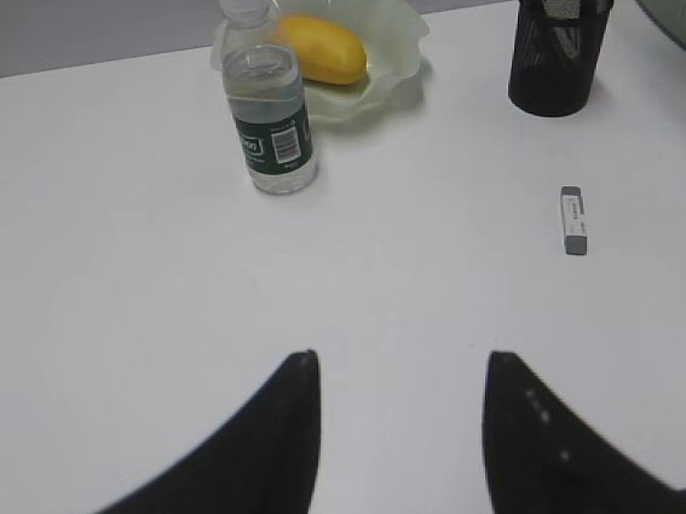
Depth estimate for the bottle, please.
42.0 cm

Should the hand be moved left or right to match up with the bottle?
left

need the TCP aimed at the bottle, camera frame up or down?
up

